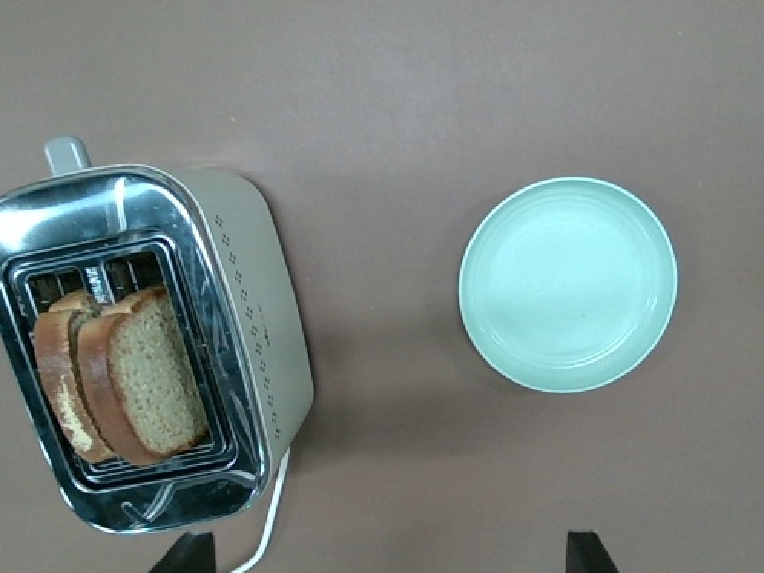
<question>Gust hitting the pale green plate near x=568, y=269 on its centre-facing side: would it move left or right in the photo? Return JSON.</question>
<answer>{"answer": "right"}</answer>
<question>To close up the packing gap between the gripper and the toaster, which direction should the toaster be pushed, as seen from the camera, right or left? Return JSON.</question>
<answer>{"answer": "right"}</answer>
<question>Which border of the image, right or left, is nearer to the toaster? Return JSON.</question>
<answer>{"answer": "left"}</answer>
